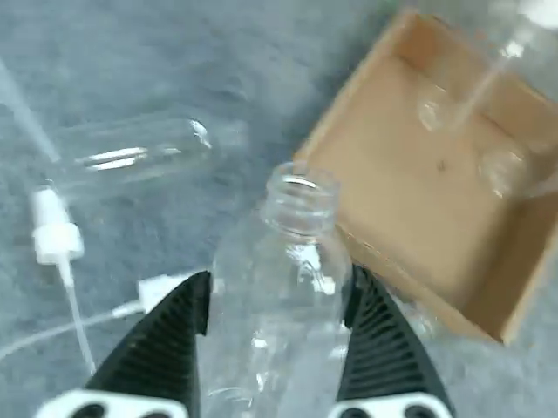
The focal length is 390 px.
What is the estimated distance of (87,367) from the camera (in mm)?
219

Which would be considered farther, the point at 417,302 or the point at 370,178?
the point at 370,178

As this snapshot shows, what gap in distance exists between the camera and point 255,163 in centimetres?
26.0

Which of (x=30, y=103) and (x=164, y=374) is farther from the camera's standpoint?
(x=30, y=103)

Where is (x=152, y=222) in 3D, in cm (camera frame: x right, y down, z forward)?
(-8.4, 0.8, 24.2)

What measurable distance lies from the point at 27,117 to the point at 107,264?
10.7 centimetres

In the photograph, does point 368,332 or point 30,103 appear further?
point 30,103

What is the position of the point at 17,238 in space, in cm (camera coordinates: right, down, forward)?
(-15.9, 1.7, 23.0)

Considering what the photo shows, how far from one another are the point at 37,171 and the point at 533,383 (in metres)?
0.34

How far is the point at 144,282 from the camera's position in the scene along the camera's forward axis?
9.20 inches

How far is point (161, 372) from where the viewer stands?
8.5 cm

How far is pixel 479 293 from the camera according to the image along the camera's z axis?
0.26 metres

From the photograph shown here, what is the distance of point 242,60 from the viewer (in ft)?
0.91

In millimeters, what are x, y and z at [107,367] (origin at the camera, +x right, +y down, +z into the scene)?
(-37, 32, 81)

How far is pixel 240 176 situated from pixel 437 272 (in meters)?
0.14

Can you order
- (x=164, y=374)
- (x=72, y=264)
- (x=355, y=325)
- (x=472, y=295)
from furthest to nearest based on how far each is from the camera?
(x=472, y=295), (x=72, y=264), (x=355, y=325), (x=164, y=374)

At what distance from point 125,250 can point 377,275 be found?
0.514 feet

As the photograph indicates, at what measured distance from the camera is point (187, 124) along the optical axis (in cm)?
26.0

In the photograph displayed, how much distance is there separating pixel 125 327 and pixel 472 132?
10.50 inches

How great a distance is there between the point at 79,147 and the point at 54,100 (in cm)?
3.6

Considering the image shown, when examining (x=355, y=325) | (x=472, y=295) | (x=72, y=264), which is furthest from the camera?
(x=472, y=295)

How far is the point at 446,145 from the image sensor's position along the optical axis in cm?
28.3

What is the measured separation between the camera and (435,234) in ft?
0.87
